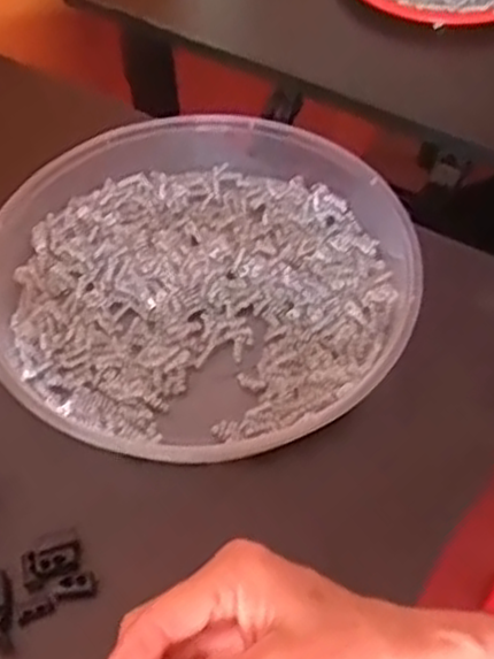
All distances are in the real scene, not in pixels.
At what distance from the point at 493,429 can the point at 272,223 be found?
17.5cm

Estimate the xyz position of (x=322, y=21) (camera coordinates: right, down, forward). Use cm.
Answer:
(6.9, -28.0, 78.2)

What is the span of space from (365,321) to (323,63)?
15.24 inches

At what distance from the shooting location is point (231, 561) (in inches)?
12.16

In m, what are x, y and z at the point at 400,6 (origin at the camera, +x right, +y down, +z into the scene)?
(0.115, -0.241, 0.641)

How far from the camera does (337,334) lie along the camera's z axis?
45.4 cm

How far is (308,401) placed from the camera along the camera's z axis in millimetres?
421

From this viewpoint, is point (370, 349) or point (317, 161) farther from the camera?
point (317, 161)

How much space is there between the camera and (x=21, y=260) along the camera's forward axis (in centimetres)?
48.5

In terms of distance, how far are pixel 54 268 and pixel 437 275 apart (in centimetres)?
21.9

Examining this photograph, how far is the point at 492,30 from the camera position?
0.64 m

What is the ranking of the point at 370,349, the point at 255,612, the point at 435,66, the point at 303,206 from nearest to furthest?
the point at 255,612
the point at 370,349
the point at 303,206
the point at 435,66

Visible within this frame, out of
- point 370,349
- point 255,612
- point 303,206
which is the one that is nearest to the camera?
point 255,612

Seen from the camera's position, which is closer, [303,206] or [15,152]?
[303,206]

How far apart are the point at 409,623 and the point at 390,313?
0.19 metres

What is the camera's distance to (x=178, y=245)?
0.49 m

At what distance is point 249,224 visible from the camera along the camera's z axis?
51.0 cm

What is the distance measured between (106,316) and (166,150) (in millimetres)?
126

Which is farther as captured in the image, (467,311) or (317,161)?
(317,161)

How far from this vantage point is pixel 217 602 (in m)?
0.30

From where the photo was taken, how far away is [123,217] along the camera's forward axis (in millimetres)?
515

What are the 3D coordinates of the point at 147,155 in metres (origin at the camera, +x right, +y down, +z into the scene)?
(-0.062, -0.108, 0.534)

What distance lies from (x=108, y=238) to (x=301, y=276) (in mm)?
115
